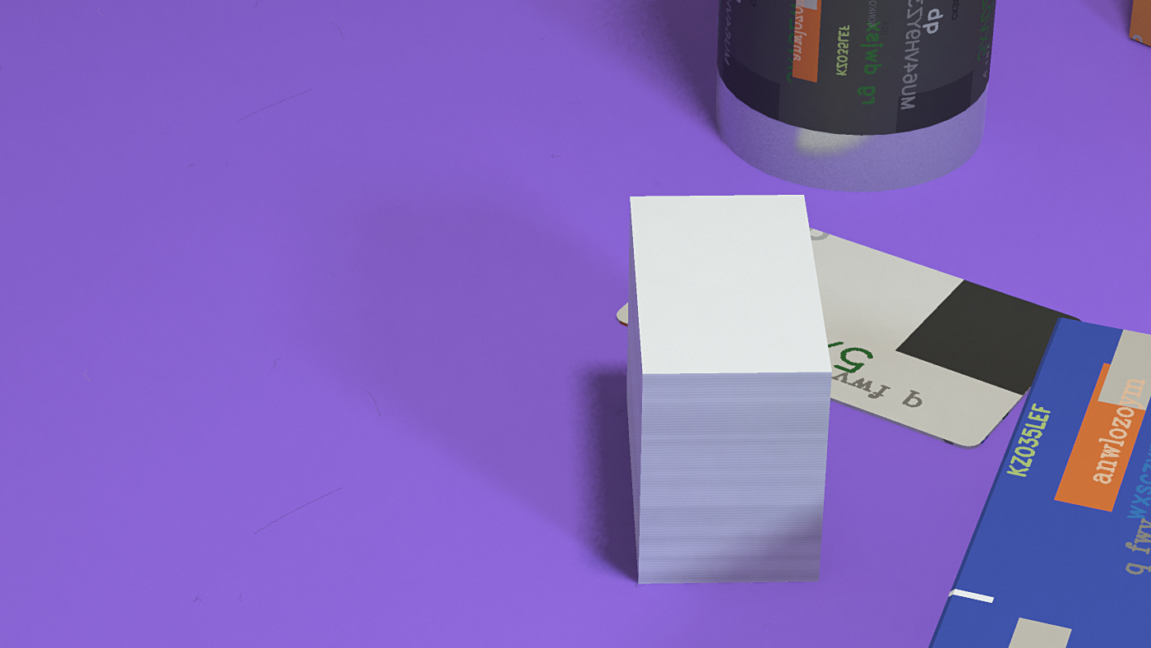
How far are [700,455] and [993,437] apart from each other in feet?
0.272

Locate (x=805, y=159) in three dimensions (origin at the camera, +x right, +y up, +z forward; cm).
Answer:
(5.2, 3.7, 70.4)

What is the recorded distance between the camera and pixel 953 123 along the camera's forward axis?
706 mm

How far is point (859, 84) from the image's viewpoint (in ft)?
2.265

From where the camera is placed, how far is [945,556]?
0.598 m

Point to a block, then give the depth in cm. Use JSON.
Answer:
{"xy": [726, 390], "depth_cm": 56.6}

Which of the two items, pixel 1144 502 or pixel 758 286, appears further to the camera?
pixel 758 286

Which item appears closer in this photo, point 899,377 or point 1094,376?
point 1094,376

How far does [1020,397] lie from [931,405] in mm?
19

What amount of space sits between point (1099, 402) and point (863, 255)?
0.389ft

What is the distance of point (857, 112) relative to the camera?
69.4 centimetres

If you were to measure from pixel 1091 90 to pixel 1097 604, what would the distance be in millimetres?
244

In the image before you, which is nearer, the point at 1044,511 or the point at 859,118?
the point at 1044,511

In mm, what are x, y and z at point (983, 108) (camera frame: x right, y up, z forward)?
(94, 50, 719)

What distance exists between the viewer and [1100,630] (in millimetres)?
520

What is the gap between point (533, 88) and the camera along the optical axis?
74.4 cm

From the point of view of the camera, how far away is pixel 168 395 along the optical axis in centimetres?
64.1

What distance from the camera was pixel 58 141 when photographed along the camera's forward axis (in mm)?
723
